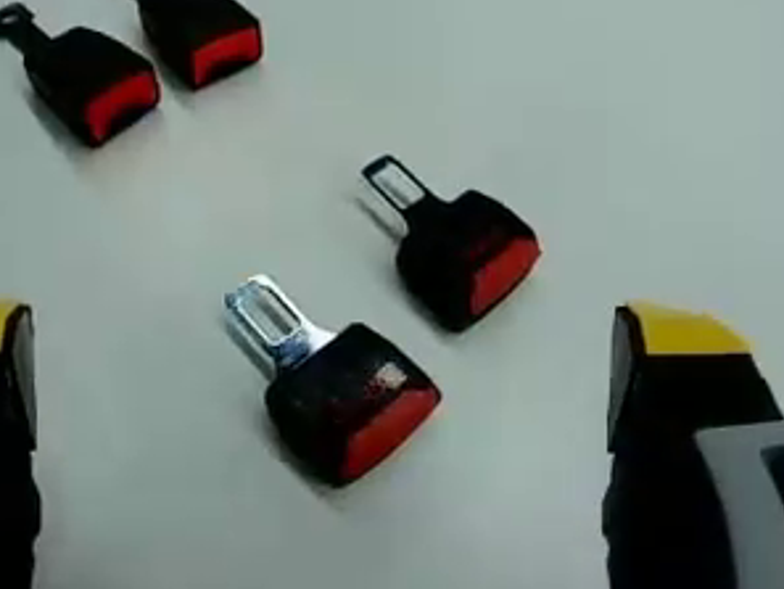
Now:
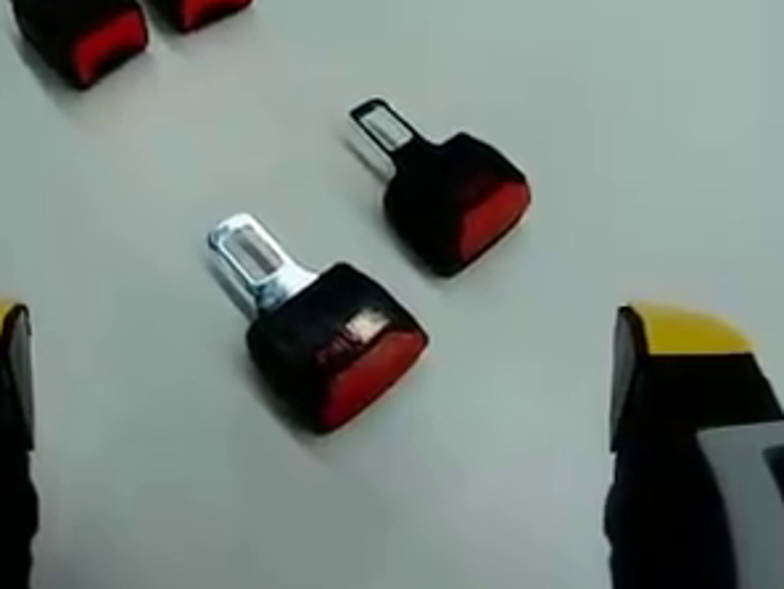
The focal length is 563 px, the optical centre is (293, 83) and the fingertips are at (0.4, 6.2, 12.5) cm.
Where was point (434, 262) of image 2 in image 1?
[445, 319]
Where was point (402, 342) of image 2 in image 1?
[416, 399]
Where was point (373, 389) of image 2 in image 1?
[388, 444]
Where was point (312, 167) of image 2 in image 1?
[325, 227]
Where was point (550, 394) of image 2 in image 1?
[557, 443]
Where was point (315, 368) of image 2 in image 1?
[332, 426]
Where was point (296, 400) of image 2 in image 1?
[313, 458]
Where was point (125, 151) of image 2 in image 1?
[139, 211]
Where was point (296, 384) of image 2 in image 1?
[313, 444]
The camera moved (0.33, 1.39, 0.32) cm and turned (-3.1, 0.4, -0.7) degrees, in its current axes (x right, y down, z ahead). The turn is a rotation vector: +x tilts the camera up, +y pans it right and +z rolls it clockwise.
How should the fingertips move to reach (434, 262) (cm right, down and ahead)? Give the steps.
Match in image 1: (445, 319)
Lens distortion: too large to triangulate
Depth ≈ 21.6 cm
Right of the camera ≈ 5.7 cm
Down from the camera ≈ 7.3 cm
From the fingertips = (right, down, depth) - fingertips = (5.7, 7.3, 21.6) - (0.4, 6.2, 12.5) = (5.3, 1.1, 9.1) cm
Would closing now pinch that exact spot? no
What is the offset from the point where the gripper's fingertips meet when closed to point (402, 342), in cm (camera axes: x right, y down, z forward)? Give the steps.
Match in image 1: (416, 399)
Lens distortion: too large to triangulate
Depth ≈ 17.7 cm
Right of the camera ≈ 3.7 cm
Down from the camera ≈ 8.9 cm
From the fingertips = (right, down, depth) - fingertips = (3.7, 8.9, 17.7) - (0.4, 6.2, 12.5) = (3.3, 2.7, 5.2) cm
Would closing now pinch that exact spot? no
